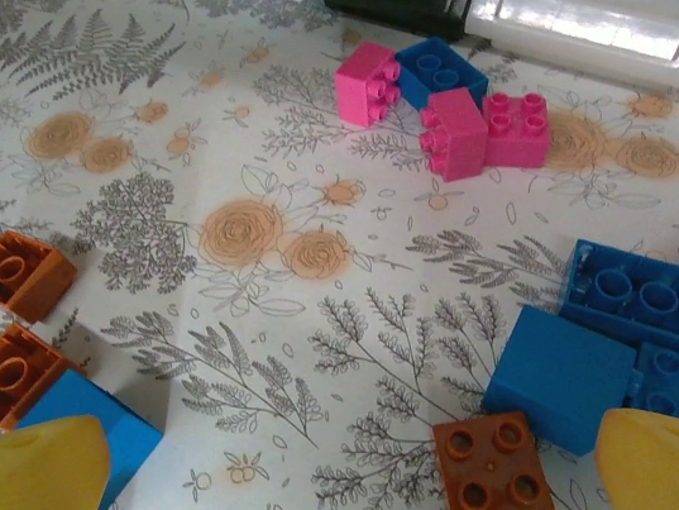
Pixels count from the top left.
distance camera the orange lego near (493,466)
Report lengths in centimetres.
Answer:
15.6
How far off is the blue lego near (564,379) from whoever took this picture, in centimetres?
Answer:
15.8
What depth does the camera see pixel (81,236) at, in centimetres?
Answer:
25.4
Between pixel (636,125) and pixel (521,398), what's closest to the camera?
Answer:
pixel (521,398)
Say whether pixel (277,286) is located less than 41 cm from the camera that shot this. Reply YES or NO.
Answer:
YES
what depth is pixel (209,192) at
Report lengths in centimetres.
Answer:
26.1
Depth estimate for pixel (529,206), please. Report lengths in centimetres.
Answer:
23.5
what is distance of pixel (244,151) to the camera
Report lengths in centimetres.
Answer:
27.6
